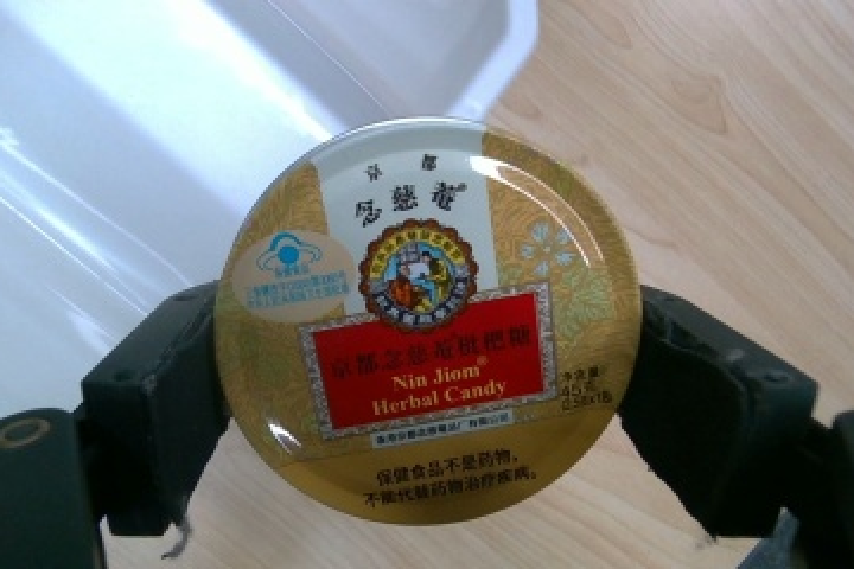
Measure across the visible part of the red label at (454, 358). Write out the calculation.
Physical size ≈ 3.5 cm
Endpoints: (320, 383), (540, 343)
Size in the image = √((540 - 320)² + (383 - 343)²) = 224 px
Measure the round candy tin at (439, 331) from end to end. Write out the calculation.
Physical size ≈ 6.7 cm
Endpoints: (240, 232), (611, 417)
Size in the image = √((611 - 240)² + (417 - 232)²) = 415 px
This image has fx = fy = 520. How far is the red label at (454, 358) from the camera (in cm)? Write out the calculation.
Distance from the camera = focal length × physical size / size in the image = 520 × 3.5 / 224 = 8.1 cm
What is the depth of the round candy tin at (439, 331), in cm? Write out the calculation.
Distance from the camera = focal length × physical size / size in the image = 520 × 6.7 / 415 = 8.4 cm
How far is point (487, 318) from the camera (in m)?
0.079
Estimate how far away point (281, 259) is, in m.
0.076
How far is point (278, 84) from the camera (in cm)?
23.9
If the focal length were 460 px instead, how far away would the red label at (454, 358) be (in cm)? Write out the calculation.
Distance from the camera = focal length × physical size / size in the image = 460 × 3.5 / 224 = 7.2 cm
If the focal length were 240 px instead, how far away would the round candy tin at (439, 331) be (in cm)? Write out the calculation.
Distance from the camera = focal length × physical size / size in the image = 240 × 6.7 / 415 = 3.9 cm
